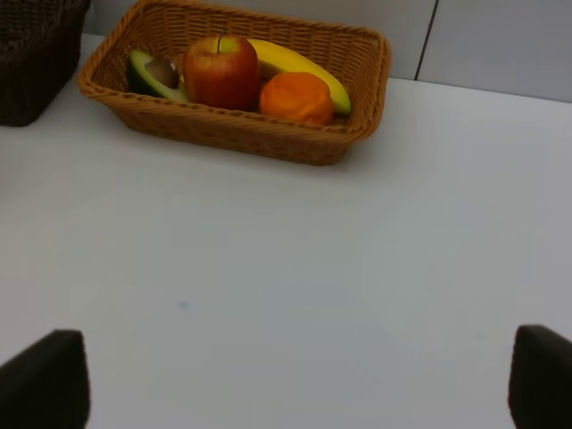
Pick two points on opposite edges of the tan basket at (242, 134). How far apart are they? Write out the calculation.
Real size ≈ 29.4 cm
Edges: (91, 55), (383, 104)
Apparent size = √((383 - 91)² + (104 - 55)²) = 296 px
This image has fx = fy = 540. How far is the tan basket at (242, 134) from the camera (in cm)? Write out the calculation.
Distance = focal length · real size / apparent size = 540 · 29.4 / 296 = 53.6 cm
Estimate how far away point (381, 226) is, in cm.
50.8
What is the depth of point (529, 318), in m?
0.448
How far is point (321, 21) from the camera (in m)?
0.635
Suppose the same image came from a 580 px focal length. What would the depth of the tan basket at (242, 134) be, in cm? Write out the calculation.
Distance = focal length · real size / apparent size = 580 · 29.4 / 296 = 57.6 cm
